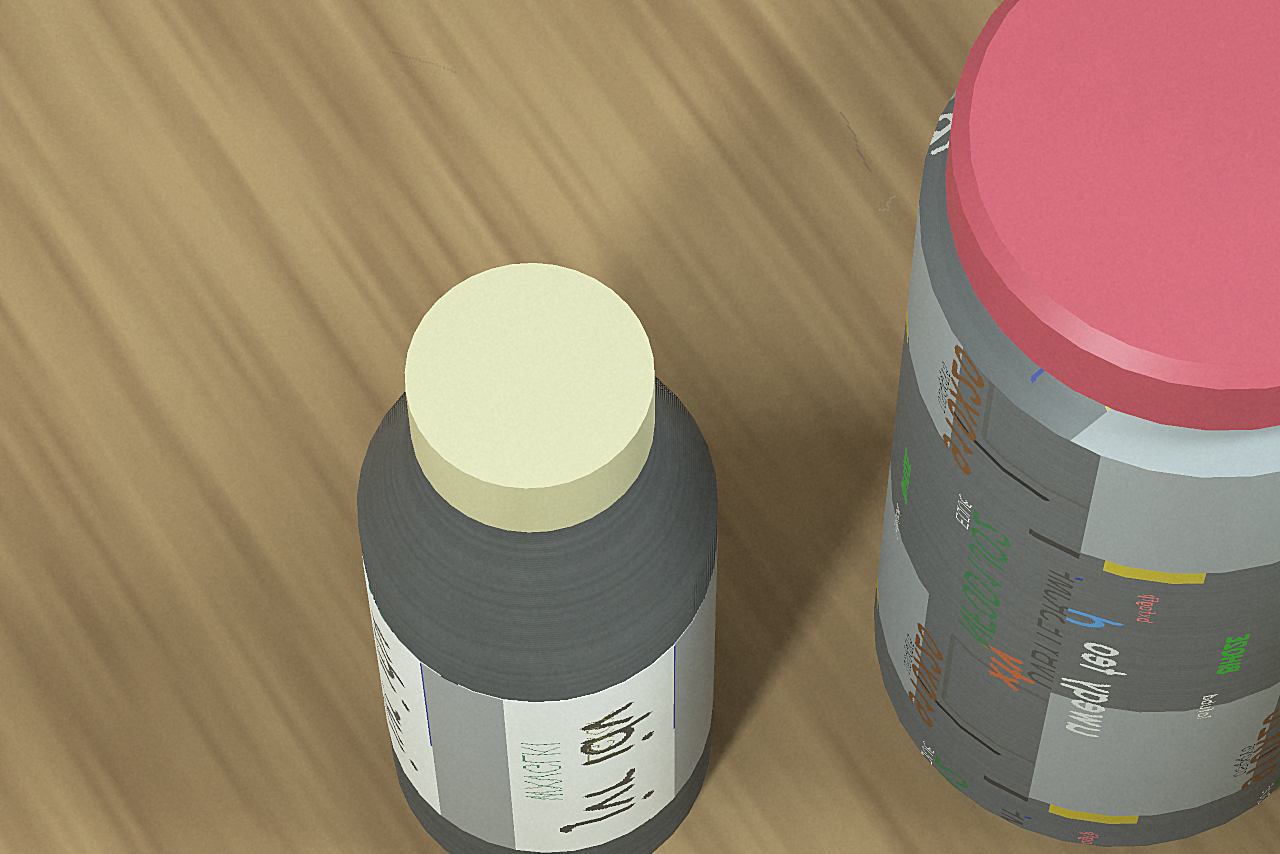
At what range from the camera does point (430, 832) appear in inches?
25.29

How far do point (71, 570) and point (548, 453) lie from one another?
14.5 centimetres

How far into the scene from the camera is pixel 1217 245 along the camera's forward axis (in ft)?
1.680

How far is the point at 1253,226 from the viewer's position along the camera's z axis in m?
0.513

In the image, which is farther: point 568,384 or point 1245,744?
point 1245,744

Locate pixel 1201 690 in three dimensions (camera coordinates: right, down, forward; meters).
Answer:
(0.073, 0.034, 0.583)

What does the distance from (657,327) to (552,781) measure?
0.099m

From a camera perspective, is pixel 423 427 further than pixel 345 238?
No

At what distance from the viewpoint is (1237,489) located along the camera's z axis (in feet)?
1.723

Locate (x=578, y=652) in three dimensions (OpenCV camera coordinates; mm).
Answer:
(-8, 28, 564)

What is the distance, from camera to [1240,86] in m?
0.521

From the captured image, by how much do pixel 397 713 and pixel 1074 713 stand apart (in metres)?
0.091

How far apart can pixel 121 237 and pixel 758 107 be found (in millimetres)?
99

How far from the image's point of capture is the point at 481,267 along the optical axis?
68.2cm

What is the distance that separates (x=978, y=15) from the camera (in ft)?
2.298

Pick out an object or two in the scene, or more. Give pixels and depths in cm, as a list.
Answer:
- bottle (541,573): 55.4 cm

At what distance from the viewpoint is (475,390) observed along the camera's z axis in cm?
54.0

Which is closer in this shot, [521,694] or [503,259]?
[521,694]
